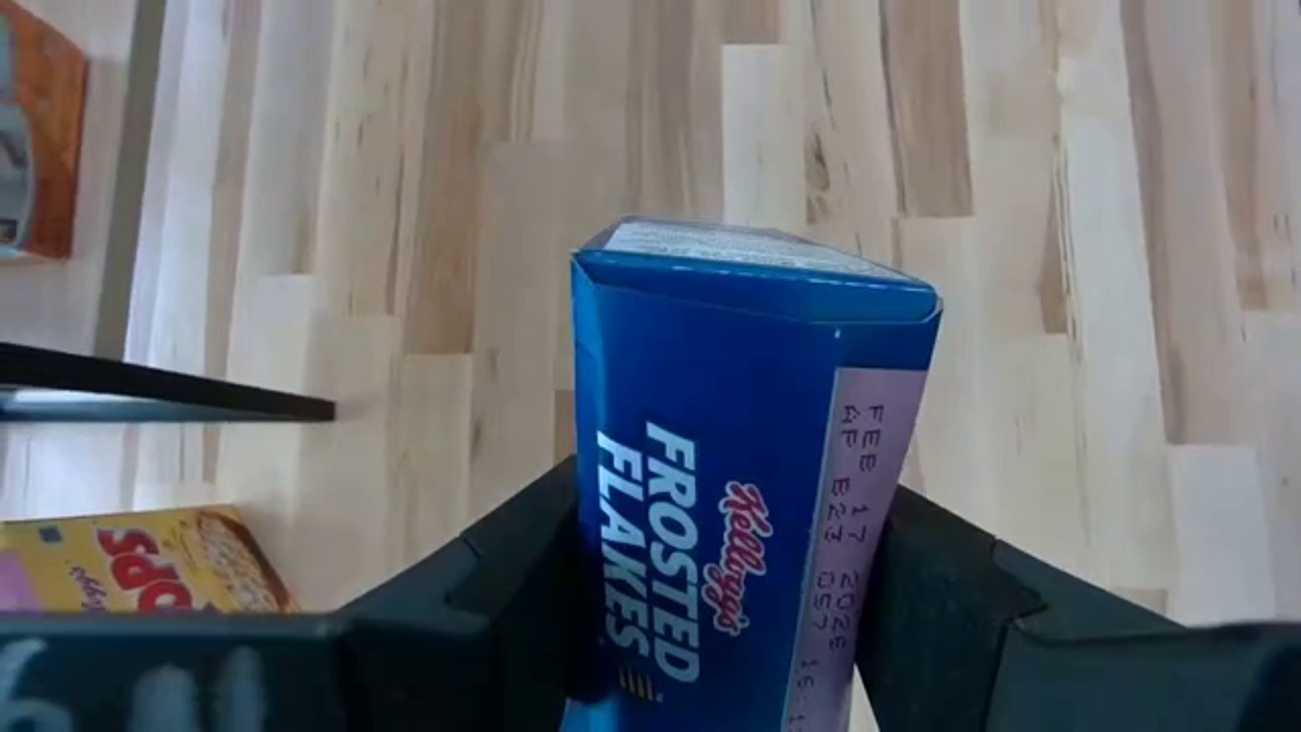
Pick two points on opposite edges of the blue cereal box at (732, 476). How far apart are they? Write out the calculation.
True span ≈ 3.8 cm
Endpoints: (579, 475), (896, 479)
Span in the image = √((896 − 579)² + (479 − 475)²) = 317 px
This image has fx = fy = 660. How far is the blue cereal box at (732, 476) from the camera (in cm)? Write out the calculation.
Distance from the camera = focal length × true span / span in the image = 660 × 3.8 / 317 = 7.9 cm
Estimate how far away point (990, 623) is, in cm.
6.0
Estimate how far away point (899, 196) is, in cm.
35.2
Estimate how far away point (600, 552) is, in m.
0.079
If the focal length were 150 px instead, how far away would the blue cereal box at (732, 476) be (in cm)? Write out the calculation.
Distance from the camera = focal length × true span / span in the image = 150 × 3.8 / 317 = 1.8 cm
